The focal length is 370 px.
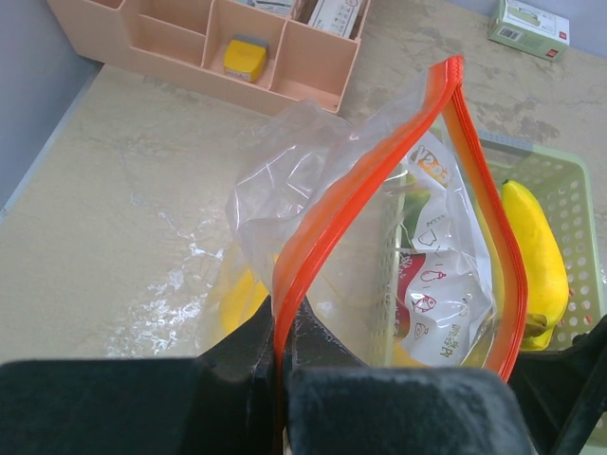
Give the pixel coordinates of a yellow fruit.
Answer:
(241, 300)

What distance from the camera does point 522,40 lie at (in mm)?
547

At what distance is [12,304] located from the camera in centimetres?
34.3

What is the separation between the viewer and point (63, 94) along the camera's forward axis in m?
0.43

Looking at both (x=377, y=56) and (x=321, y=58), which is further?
(x=377, y=56)

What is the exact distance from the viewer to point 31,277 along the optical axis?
35.3cm

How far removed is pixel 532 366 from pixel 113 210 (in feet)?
1.29

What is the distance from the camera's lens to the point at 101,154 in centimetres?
40.5

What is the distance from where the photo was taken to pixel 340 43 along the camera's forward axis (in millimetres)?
401

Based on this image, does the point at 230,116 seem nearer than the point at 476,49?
Yes

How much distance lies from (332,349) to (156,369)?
0.06 meters

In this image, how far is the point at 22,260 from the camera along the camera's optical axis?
0.36 m

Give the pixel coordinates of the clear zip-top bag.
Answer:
(313,181)

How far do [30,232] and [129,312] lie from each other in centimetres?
13.1

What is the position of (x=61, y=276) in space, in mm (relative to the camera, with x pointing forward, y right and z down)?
(357, -242, 45)

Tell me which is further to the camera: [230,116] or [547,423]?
[230,116]

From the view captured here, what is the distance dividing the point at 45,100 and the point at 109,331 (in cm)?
27.9

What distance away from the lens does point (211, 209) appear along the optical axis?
1.322ft

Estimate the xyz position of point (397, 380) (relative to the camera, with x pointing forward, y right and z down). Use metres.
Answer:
(0.032, 0.008, 0.013)
